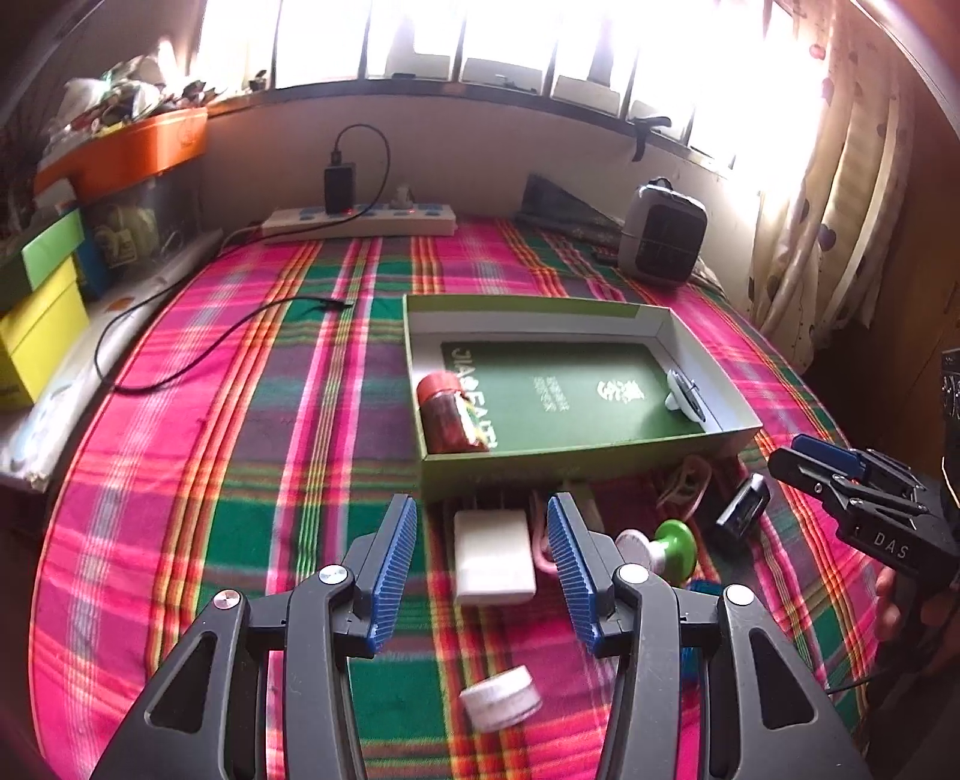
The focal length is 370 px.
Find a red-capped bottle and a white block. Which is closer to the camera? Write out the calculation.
Red-capped bottle: pixel (447, 414), depth: about 18.0 cm
White block: pixel (493, 555), depth: about 14.6 cm
Depths: 14.6 < 18.0
Answer: white block
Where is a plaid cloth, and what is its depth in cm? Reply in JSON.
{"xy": [240, 450], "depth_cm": 18.1}
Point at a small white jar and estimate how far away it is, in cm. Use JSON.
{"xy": [501, 699], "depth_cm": 9.9}
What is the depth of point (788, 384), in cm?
33.8
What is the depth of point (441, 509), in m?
0.18
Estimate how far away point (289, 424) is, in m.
0.20
